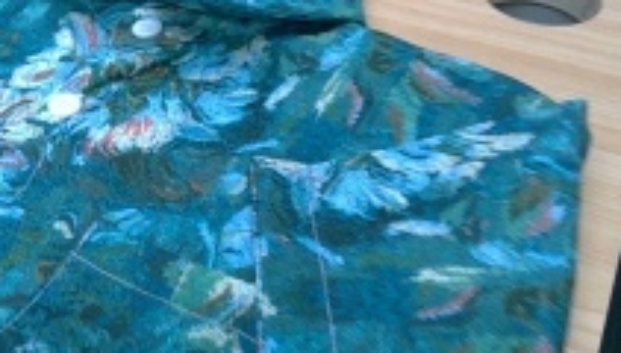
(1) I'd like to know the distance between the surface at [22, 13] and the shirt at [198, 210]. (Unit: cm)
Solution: 14.5 centimetres
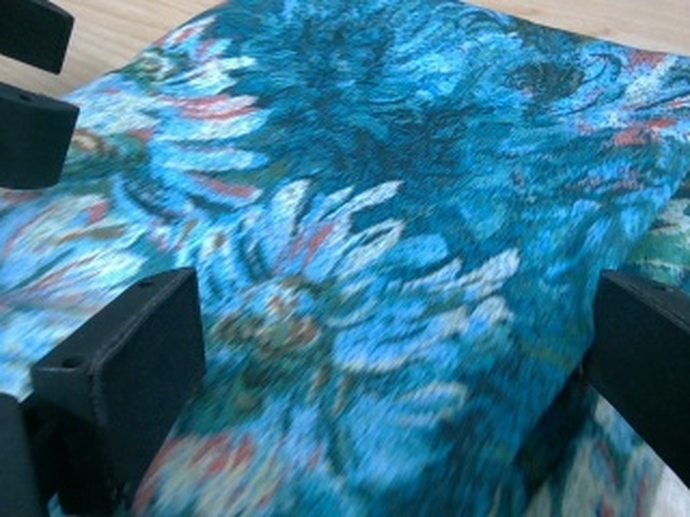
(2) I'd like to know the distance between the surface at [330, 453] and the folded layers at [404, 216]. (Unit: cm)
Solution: 6.6 centimetres
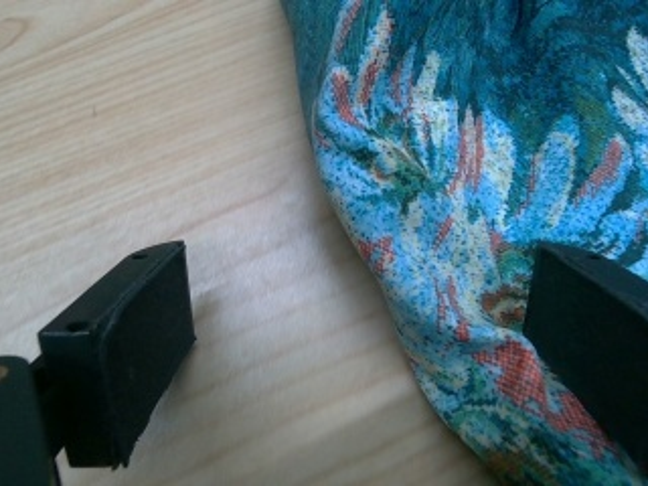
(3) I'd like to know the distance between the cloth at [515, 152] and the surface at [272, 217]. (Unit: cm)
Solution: 6.6 centimetres
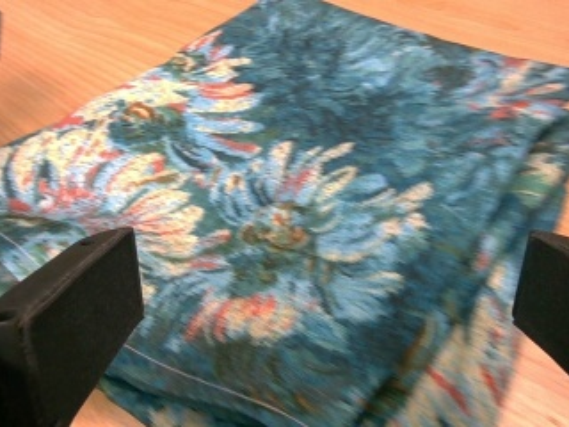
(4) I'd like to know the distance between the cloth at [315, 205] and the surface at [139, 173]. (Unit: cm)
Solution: 7.5 centimetres
